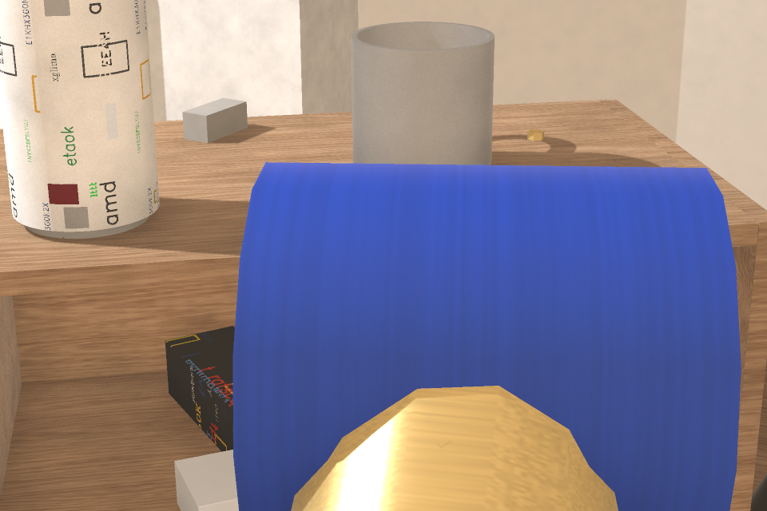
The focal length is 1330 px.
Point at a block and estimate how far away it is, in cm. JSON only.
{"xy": [215, 120], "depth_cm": 85.4}
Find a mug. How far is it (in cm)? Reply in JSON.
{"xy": [423, 93], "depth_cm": 73.7}
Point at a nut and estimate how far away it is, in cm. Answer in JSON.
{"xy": [535, 135], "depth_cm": 85.0}
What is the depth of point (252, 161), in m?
0.81
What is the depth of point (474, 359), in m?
0.29
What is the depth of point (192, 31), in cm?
255.4
